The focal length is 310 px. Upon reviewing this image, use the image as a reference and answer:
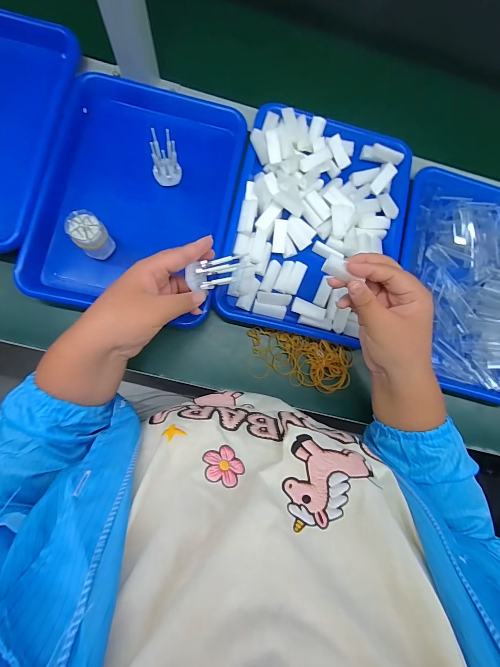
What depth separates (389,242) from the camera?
463 mm

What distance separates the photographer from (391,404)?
356 millimetres

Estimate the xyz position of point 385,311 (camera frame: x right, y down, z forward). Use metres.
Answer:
(0.141, -0.023, 0.322)

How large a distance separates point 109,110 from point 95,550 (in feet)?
1.784

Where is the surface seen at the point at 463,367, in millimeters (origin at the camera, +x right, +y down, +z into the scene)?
(311, 49, 451)

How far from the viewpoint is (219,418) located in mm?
302

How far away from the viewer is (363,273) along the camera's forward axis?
1.059 feet

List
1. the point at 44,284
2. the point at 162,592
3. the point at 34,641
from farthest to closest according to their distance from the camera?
the point at 44,284, the point at 162,592, the point at 34,641

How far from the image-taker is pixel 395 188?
0.480 metres

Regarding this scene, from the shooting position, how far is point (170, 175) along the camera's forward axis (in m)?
0.437

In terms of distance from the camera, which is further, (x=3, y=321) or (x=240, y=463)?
(x=3, y=321)

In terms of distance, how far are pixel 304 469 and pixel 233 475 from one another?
6.0 cm

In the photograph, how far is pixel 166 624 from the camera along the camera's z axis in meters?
0.155

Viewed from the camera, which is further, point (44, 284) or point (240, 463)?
point (44, 284)

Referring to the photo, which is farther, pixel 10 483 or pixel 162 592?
pixel 10 483

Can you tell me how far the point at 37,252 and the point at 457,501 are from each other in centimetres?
59.5

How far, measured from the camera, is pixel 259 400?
39.9 centimetres

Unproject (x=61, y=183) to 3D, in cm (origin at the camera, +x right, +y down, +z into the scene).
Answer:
(-26.1, -20.7, 42.8)

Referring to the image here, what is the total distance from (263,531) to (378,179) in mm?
489

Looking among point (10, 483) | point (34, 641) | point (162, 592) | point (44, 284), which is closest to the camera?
point (34, 641)

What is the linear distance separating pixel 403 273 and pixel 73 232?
376mm

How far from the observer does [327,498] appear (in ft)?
0.781

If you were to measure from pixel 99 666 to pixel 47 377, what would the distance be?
9.31 inches
